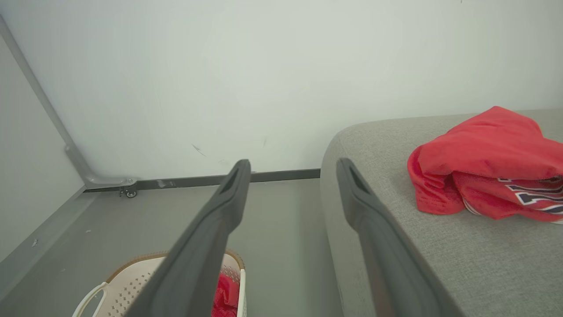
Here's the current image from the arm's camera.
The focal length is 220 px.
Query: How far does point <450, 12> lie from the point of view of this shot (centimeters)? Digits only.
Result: 57.5
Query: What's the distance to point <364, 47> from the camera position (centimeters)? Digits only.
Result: 64.2
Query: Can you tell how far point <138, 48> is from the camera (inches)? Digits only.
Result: 25.9
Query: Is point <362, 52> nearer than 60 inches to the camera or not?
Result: yes
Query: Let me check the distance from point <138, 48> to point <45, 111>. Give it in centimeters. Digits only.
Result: 45.7
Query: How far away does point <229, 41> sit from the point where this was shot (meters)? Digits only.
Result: 0.644
